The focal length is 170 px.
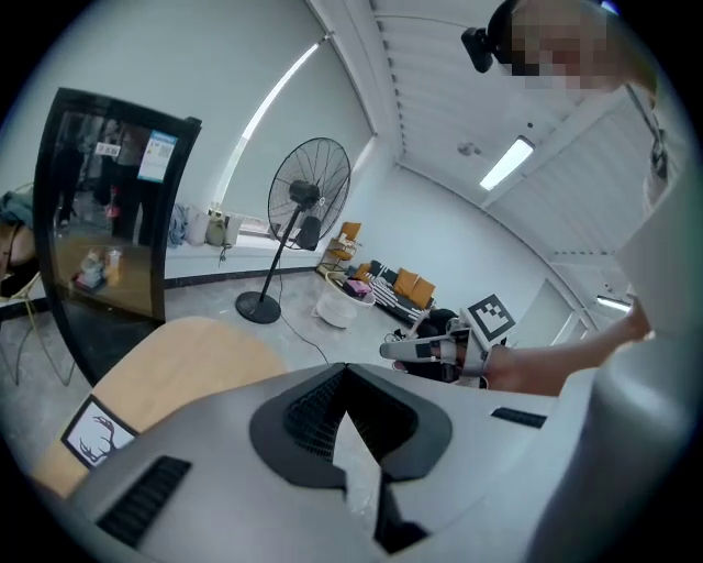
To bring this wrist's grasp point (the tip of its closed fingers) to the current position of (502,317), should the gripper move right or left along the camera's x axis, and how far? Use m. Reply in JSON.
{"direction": "right", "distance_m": 0.187}

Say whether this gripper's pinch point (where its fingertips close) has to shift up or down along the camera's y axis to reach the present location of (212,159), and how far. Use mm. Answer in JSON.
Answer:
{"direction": "up", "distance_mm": 969}

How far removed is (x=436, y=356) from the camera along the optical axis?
19.0 centimetres

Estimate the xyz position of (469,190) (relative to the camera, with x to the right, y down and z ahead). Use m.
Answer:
(2.365, -1.809, 2.586)

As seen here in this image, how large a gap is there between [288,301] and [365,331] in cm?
98.2

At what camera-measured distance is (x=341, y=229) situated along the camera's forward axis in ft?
9.319

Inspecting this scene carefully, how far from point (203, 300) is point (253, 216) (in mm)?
942

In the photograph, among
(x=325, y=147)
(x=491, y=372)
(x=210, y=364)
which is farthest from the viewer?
(x=325, y=147)

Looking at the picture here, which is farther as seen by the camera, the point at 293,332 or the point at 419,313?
the point at 419,313

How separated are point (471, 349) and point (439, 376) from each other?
6.2 centimetres

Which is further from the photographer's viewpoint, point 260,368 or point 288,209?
point 288,209

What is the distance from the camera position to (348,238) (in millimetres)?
2996

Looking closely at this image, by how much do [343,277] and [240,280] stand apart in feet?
3.641

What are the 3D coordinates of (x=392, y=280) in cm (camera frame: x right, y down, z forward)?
(89.2, -4.1, 331.2)

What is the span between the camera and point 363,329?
2019 millimetres

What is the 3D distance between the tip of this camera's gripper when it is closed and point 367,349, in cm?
173.1

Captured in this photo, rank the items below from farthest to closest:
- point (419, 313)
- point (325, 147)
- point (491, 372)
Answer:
point (419, 313) > point (325, 147) > point (491, 372)

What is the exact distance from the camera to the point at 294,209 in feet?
3.626

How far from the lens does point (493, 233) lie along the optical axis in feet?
8.626

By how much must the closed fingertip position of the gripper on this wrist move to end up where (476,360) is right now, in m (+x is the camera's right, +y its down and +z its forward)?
(0.143, 0.038, 0.048)

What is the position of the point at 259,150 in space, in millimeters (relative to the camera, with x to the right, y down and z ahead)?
(-766, -1146, 1101)

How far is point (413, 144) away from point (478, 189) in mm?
1451

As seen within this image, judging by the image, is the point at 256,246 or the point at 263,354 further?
the point at 256,246

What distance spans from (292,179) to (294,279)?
1.506 m

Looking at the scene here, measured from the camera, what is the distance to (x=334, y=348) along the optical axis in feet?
4.799

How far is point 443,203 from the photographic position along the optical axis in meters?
2.882

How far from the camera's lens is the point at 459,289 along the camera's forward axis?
116.25 inches
